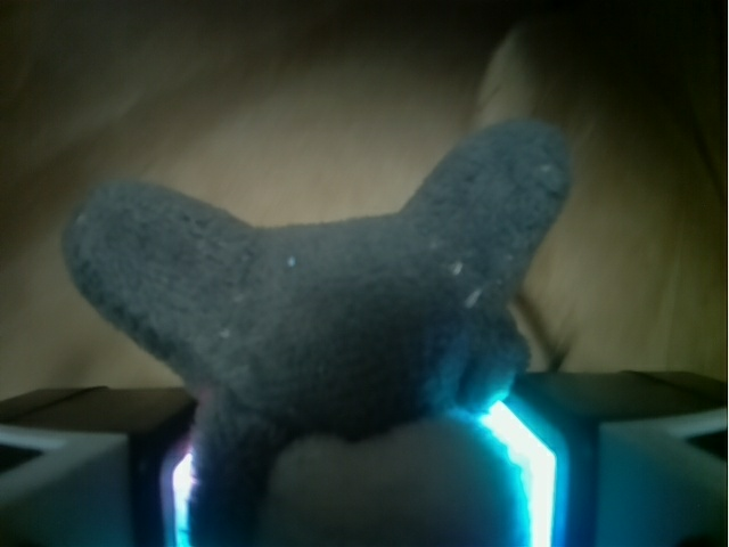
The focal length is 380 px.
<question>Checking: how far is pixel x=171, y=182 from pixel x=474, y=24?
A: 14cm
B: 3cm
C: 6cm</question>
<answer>C: 6cm</answer>
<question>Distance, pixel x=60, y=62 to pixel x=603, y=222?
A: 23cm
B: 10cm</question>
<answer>B: 10cm</answer>
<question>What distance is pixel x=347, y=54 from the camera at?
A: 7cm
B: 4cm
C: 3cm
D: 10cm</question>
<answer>A: 7cm</answer>
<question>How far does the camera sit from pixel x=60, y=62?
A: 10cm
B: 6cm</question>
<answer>B: 6cm</answer>
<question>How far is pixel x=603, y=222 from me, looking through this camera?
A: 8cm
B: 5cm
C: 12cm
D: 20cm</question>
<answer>A: 8cm</answer>
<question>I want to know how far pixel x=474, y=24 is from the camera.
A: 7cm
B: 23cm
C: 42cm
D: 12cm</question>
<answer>A: 7cm</answer>
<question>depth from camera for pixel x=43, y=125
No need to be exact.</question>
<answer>6cm</answer>
